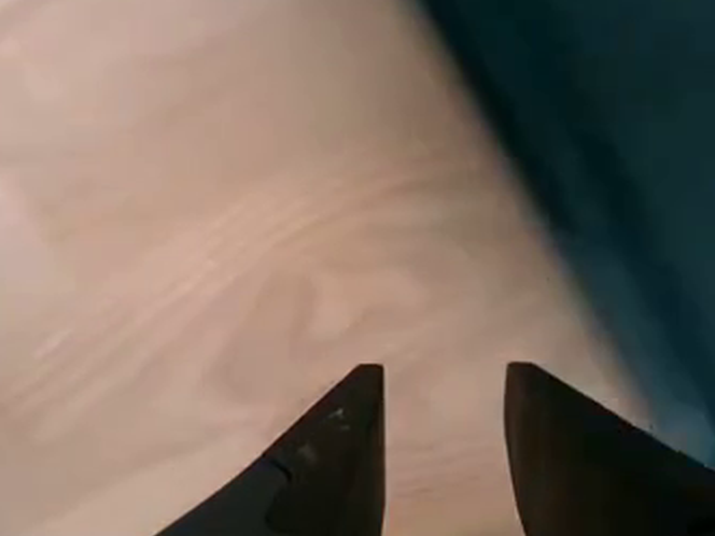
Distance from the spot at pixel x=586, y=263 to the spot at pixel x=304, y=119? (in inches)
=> 2.5 in
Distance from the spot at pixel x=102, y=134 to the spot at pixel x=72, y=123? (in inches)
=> 0.2 in
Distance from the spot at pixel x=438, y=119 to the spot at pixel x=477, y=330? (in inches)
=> 1.9 in
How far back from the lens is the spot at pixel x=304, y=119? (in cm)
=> 13.3 cm
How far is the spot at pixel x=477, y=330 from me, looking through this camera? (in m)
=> 0.152 m
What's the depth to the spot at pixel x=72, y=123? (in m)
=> 0.135 m
